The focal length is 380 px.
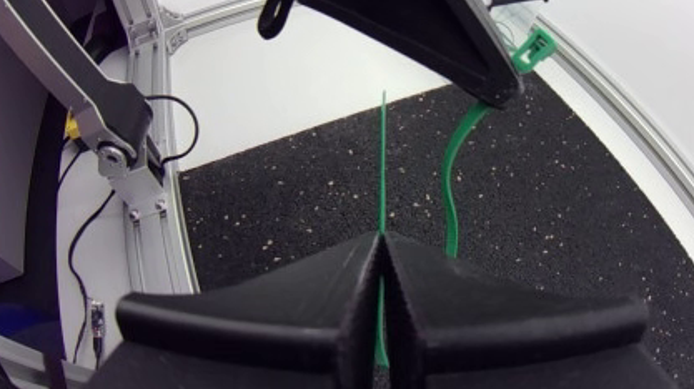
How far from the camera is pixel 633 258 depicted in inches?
15.13

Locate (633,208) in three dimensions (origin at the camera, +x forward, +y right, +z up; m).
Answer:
(0.421, 0.396, -0.035)

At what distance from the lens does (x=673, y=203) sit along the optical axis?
429 mm

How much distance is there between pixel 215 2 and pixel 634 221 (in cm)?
84.3

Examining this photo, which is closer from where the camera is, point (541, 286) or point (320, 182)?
point (541, 286)

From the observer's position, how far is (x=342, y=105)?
1.822 feet

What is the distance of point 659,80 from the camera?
437 mm

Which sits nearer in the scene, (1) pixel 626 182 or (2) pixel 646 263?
(2) pixel 646 263

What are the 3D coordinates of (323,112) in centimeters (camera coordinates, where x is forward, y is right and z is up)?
(54.8, -3.5, 12.0)

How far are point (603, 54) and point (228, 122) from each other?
653 millimetres

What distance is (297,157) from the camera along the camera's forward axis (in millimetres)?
494

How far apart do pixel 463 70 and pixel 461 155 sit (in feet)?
1.288

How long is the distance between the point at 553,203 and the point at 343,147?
0.287 meters

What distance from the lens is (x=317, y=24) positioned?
2.207 ft

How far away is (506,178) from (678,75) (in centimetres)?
34.6

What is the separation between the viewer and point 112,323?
38.9 centimetres

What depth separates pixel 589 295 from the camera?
0.370m

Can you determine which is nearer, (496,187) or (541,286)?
(541,286)

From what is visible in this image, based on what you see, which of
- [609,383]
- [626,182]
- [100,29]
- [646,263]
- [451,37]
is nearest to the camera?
[609,383]

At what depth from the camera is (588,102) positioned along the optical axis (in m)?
0.544

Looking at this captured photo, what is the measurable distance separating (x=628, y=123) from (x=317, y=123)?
51.5cm

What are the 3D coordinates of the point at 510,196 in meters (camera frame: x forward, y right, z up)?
(0.447, 0.204, -0.007)

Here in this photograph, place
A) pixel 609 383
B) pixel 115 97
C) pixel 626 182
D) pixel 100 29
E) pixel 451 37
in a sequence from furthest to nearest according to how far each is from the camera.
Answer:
pixel 100 29
pixel 626 182
pixel 115 97
pixel 451 37
pixel 609 383
